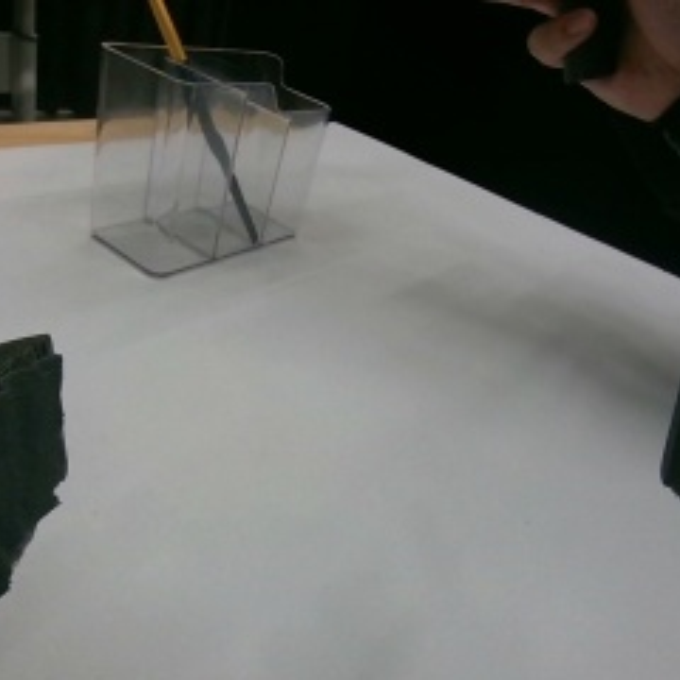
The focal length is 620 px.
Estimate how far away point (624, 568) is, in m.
0.235
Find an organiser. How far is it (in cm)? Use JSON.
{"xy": [131, 171], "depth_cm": 30.9}
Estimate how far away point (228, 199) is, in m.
0.334
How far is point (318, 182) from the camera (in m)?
0.517
